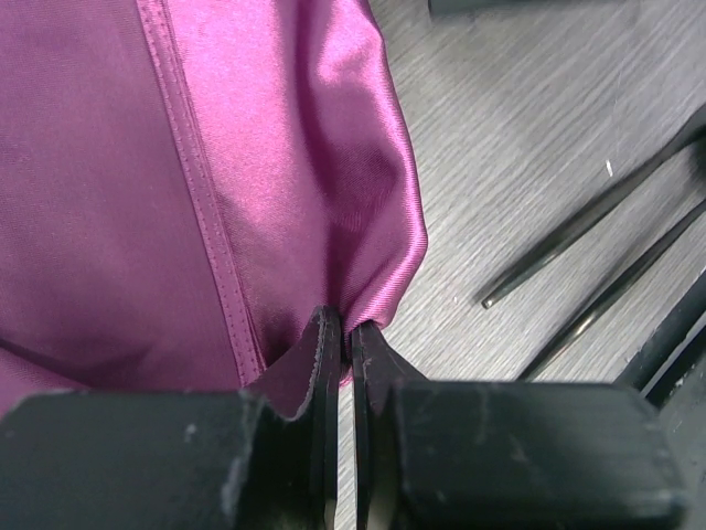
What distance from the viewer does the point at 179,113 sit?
0.479 feet

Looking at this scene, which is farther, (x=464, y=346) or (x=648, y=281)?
(x=648, y=281)

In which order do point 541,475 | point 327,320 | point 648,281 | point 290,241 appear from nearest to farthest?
point 541,475
point 327,320
point 290,241
point 648,281

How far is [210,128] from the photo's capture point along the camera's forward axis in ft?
0.490

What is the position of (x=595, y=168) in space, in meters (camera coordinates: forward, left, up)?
(0.219, -0.123, 0.050)

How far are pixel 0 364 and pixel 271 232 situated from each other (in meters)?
0.097

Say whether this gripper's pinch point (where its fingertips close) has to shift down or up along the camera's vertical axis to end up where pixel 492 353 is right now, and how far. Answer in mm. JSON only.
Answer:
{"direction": "down", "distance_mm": 23}

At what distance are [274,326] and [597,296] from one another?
0.566 ft

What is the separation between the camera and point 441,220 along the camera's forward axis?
0.191m

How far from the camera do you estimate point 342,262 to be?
14.6 centimetres

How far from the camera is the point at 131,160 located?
0.473ft

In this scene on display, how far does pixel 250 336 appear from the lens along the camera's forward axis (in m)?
0.155

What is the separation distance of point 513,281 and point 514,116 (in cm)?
7.6

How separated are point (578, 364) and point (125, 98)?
237 mm

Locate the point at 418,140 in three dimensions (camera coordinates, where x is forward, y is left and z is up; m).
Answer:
(0.183, -0.027, 0.054)

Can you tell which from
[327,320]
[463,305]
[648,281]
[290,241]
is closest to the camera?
[327,320]

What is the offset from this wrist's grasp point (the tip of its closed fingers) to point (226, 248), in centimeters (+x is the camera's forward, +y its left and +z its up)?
(0.3, 4.2, 2.5)

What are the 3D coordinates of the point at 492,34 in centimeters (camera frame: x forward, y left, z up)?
(19.1, -6.2, 10.4)

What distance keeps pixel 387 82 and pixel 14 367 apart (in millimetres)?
154

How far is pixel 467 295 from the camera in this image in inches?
7.82

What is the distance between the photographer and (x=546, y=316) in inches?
8.52

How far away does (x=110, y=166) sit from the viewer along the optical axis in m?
0.142

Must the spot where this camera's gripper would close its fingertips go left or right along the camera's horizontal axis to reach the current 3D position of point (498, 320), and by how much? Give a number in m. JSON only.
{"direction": "right", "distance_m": 0.072}

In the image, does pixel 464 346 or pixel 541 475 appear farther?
pixel 464 346

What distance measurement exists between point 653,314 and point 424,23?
0.201 metres

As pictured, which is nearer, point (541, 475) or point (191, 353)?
point (541, 475)

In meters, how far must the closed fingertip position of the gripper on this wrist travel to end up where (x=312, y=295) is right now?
0.015
